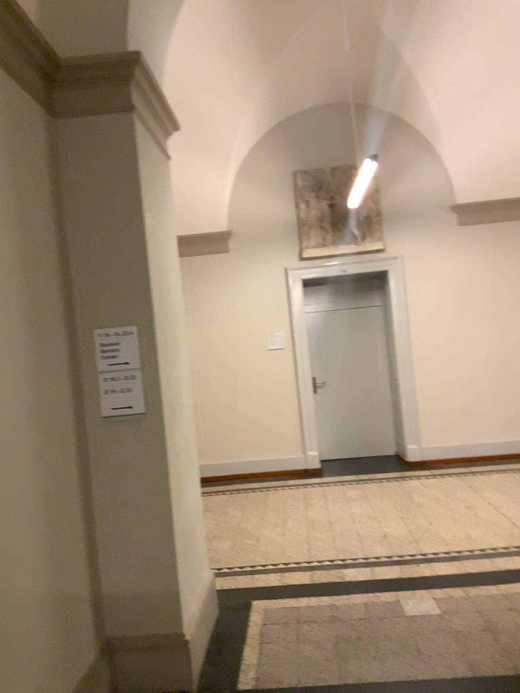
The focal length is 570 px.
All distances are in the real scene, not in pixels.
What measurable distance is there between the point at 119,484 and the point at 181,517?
41cm

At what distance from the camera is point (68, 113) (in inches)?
107

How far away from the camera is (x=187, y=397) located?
3.30 metres

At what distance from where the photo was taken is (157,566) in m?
2.78

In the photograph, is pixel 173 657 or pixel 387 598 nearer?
pixel 173 657

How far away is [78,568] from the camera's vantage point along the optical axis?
2520 millimetres

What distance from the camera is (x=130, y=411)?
2754 mm

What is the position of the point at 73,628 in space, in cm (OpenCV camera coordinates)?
(-79, 122, 243)

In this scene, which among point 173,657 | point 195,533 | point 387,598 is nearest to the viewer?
point 173,657

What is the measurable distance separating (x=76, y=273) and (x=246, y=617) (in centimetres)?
218

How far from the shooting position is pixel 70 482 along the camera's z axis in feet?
8.27

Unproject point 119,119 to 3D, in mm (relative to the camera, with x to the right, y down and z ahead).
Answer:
(-680, -1070, 2793)

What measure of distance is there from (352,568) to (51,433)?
2.43m

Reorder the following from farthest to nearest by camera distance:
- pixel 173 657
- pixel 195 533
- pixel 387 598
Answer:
pixel 387 598 > pixel 195 533 > pixel 173 657

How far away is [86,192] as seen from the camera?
2748 mm

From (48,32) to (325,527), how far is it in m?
3.86

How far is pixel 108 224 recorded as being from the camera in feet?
9.10

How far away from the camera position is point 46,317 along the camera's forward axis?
2441mm

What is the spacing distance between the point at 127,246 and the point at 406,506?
347 cm

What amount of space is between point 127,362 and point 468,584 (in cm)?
247

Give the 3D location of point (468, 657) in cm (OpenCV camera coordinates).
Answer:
(100, 152, 273)

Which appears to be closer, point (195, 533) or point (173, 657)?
point (173, 657)
